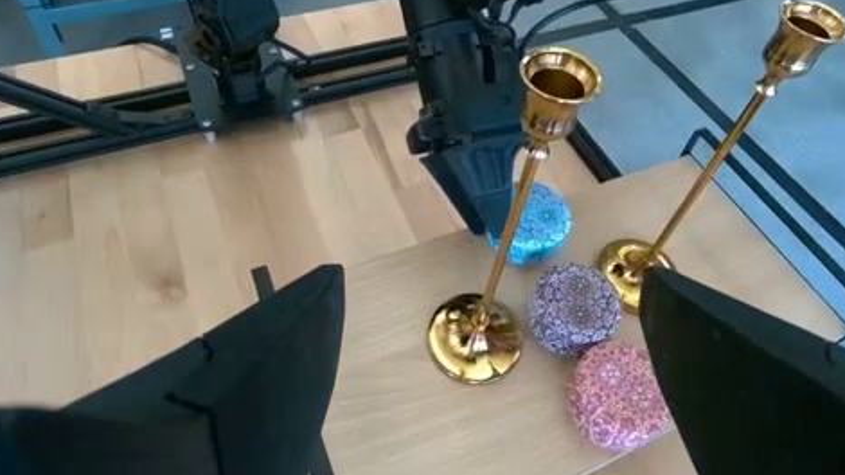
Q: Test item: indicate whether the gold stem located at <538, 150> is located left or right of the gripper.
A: Right
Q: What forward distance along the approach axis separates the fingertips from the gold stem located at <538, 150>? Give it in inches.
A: ~6.0 in
